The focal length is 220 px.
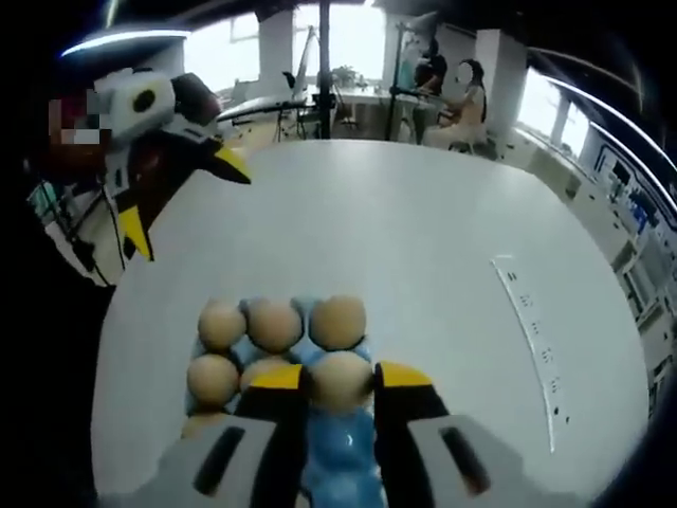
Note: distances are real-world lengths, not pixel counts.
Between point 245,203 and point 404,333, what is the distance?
310 millimetres

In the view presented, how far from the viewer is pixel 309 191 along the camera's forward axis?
366mm

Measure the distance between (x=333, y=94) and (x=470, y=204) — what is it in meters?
0.594

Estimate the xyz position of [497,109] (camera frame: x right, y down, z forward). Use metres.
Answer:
(2.433, -2.347, 2.196)

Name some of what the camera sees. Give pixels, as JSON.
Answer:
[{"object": "blue egg tray", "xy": [344, 455]}]

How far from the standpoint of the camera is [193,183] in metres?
0.410

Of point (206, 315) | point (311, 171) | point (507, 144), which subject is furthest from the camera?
point (507, 144)

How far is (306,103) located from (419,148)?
0.381 m

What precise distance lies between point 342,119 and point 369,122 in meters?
0.760

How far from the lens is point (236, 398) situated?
11.9 centimetres

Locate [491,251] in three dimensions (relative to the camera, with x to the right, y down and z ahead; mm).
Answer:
(227, -14, 282)

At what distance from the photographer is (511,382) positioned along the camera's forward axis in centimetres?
15.5

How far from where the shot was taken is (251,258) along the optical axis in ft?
0.855

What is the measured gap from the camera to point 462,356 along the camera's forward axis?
182 mm

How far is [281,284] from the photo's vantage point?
23.7cm

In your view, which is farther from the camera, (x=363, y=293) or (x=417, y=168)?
(x=417, y=168)

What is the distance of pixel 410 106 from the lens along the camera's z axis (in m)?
1.536
